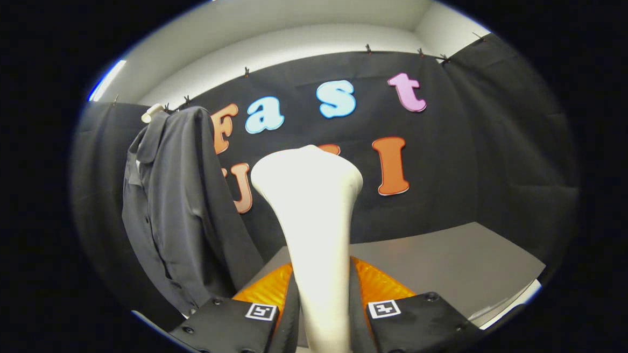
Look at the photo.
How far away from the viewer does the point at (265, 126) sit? 926 mm
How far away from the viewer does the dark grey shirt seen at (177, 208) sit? 239 mm
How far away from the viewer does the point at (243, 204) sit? 972 mm
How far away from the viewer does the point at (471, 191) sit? 732 mm
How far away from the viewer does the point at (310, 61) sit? 895 mm
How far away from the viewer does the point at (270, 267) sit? 330 mm
